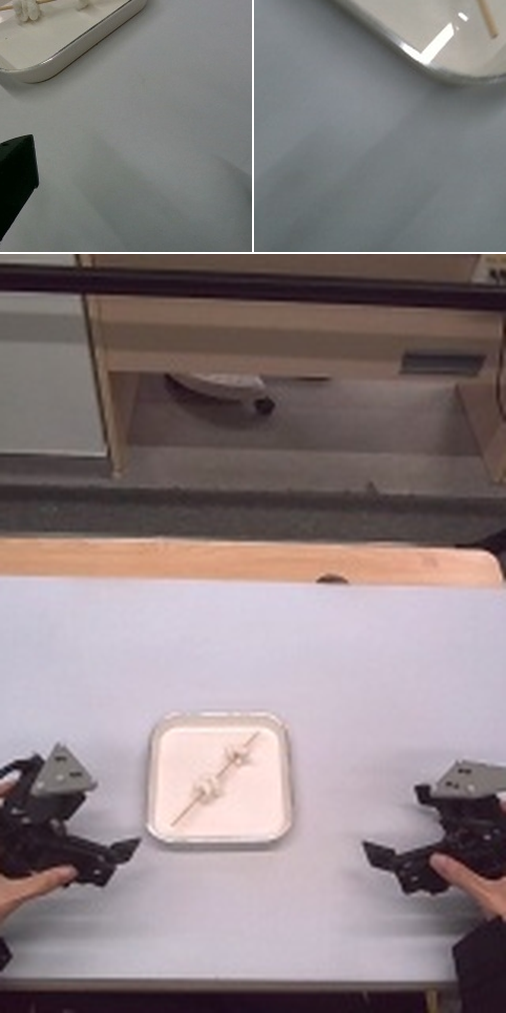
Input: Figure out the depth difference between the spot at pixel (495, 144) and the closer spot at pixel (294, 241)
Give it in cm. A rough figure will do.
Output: 2
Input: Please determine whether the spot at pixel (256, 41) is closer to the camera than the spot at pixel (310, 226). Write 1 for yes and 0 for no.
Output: 0
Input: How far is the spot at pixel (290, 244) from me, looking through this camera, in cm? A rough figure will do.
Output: 12
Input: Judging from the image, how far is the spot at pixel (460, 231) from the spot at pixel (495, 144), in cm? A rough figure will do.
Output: 4
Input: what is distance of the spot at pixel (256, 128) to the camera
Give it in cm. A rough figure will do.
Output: 13
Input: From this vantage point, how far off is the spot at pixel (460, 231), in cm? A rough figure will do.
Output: 13
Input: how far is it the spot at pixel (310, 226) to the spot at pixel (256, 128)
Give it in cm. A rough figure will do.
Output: 4
